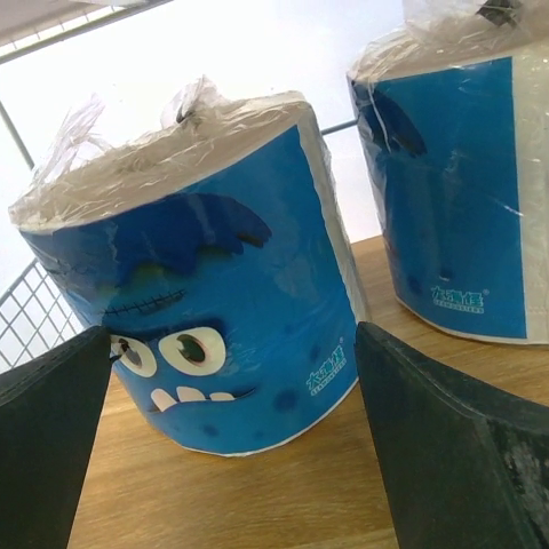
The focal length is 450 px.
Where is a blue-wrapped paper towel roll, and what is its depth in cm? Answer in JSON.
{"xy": [486, 134], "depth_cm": 12.9}
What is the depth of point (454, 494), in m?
0.078
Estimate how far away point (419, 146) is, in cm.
14.3
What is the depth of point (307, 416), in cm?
15.5
